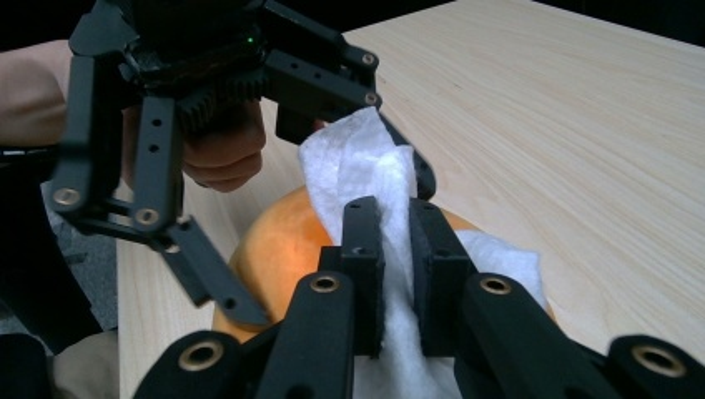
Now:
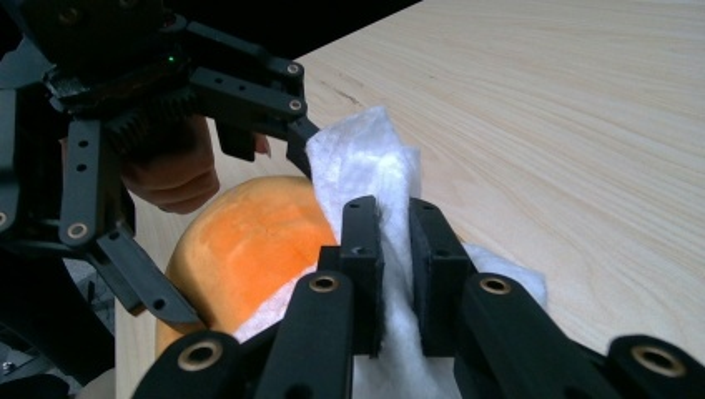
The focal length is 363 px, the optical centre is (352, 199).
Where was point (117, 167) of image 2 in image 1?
[179, 148]
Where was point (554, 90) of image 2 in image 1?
[578, 121]
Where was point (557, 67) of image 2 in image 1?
[582, 97]
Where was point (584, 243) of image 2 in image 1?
[601, 279]
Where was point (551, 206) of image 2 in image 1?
[571, 238]
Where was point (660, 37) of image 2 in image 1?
[682, 85]
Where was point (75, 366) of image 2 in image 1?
[49, 325]
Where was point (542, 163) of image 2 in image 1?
[564, 193]
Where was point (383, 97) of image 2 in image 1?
[407, 98]
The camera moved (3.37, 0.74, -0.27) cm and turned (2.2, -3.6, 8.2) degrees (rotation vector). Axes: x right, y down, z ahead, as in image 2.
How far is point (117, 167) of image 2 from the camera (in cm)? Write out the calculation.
In image 1: (179, 148)
Lens distortion: small
Corrected for the turn = (179, 148) rotated by (-2.2, 3.6, -8.2) degrees = (202, 186)
Shift in x = 202 - 117 = 85 px
Pixels from centre = 202 - 352 = -150 px
Depth = (focal length · move right - pixels from centre · move ahead) / shift = (363 · 3.37 - (-150) · (-0.27)) / 85 = (1223.31 - 40.5) / 85 = 1182.81 / 85 = 13.9 cm
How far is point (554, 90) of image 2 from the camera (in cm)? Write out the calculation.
In image 1: (578, 121)
Lens distortion: small
Corrected for the turn = (578, 121) rotated by (-2.2, 3.6, -8.2) degrees = (595, 99)
Shift in x = 595 - 554 = 41 px
Pixels from centre = 595 - 352 = 243 px
Depth = (focal length · move right - pixels from centre · move ahead) / shift = (363 · 3.37 - 243 · (-0.27)) / 41 = (1223.31 - (-65.61)) / 41 = 1288.92 / 41 = 31.4 cm
